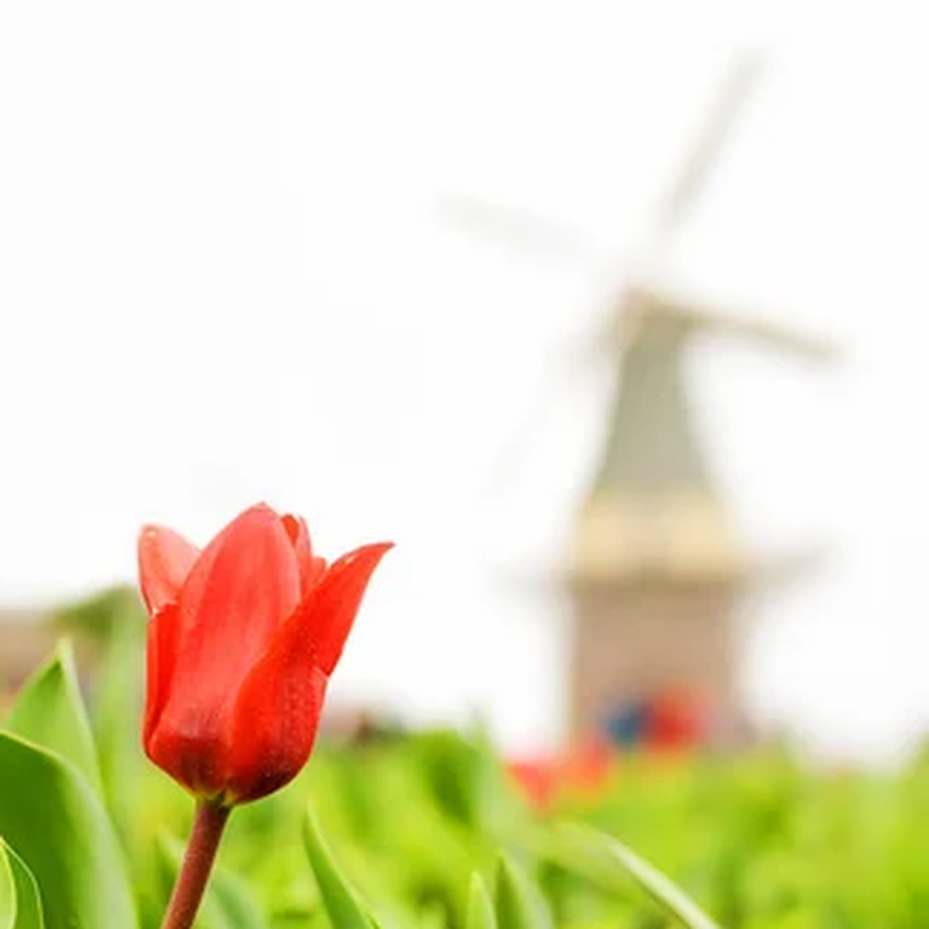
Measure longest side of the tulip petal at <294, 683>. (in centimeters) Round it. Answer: around 6 cm
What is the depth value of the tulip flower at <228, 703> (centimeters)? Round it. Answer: 53 cm, roughly.
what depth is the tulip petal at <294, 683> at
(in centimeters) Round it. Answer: The depth is 53 cm.
